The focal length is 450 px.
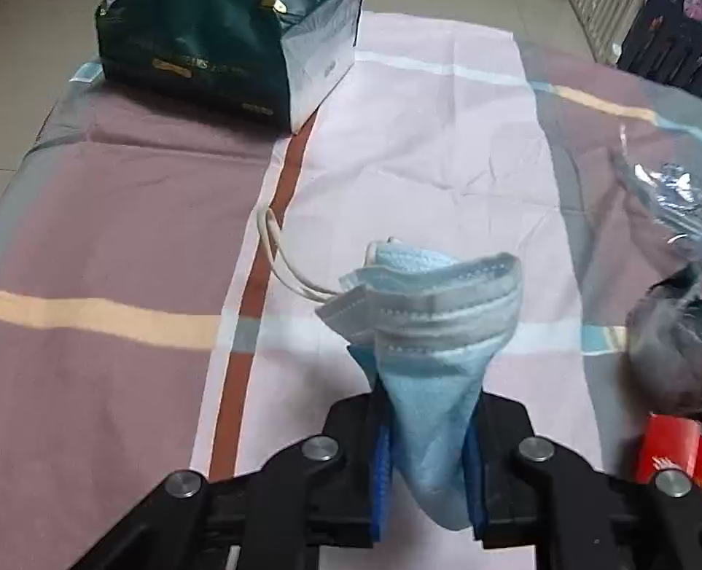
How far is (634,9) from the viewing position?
988 mm

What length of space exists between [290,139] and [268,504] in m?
0.20

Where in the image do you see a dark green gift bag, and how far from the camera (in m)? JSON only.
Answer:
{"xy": [232, 39], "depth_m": 0.202}

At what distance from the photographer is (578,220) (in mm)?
222

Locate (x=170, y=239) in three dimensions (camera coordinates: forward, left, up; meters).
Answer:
(0.198, 0.086, 0.020)

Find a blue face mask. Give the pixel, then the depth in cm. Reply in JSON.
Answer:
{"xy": [435, 310], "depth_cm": 8.8}

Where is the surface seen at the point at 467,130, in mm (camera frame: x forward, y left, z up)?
(252, -69, 94)

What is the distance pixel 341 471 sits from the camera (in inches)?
3.07

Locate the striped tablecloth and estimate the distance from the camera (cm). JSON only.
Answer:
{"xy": [115, 237], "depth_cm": 19.6}

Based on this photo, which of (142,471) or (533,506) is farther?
(142,471)

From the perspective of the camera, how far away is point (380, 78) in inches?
10.70

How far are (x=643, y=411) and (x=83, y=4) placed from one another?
2.05m

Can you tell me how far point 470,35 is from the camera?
31.9cm

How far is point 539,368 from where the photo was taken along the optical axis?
178mm

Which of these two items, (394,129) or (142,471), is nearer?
(142,471)

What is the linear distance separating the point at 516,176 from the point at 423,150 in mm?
55

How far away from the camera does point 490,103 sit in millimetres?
270

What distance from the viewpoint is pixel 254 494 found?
69mm

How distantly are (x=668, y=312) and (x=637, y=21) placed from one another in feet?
4.53

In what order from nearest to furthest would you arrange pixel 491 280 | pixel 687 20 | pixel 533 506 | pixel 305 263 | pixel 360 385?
pixel 533 506 < pixel 491 280 < pixel 360 385 < pixel 305 263 < pixel 687 20
